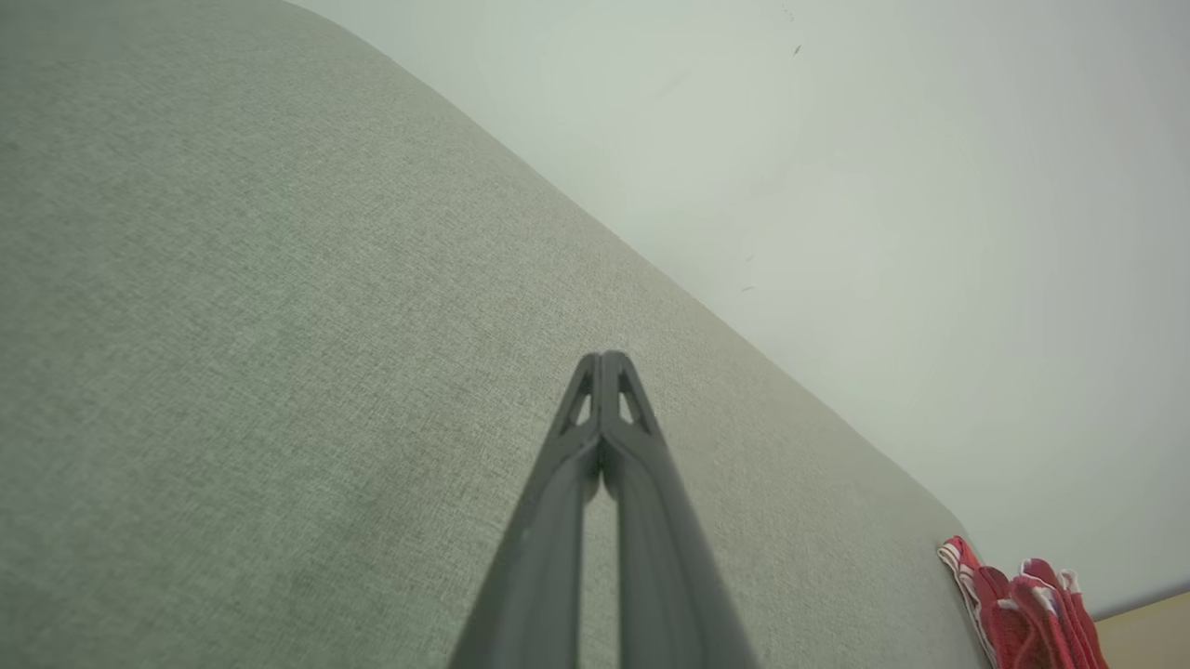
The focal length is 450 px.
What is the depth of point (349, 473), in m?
0.16
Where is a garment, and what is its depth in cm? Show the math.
Position in the image: (1023, 604)
Edges: (976, 628), (1077, 581)
Apparent span = sqrt((1077 - 976)^2 + (628 - 581)^2) = 111 px
Physical span ≈ 9.2 cm
Distance from the camera = focal length * physical span / apparent span = 450 * 9.2 / 111 = 37.3 cm
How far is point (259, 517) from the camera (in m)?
0.14
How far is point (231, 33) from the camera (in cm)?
27.0
